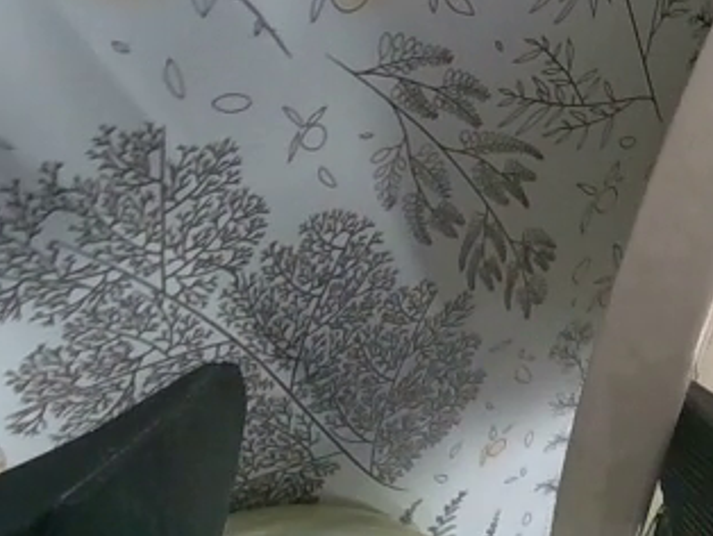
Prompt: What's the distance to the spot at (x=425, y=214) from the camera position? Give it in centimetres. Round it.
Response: 21 centimetres

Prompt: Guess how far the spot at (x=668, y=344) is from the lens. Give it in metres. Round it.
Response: 0.11 metres

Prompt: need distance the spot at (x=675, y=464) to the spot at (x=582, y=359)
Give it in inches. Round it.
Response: 6 inches

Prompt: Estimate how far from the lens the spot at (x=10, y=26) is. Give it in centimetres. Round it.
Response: 14 centimetres

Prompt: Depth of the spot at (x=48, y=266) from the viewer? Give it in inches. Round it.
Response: 7 inches

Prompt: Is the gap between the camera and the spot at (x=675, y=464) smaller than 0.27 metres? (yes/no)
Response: yes

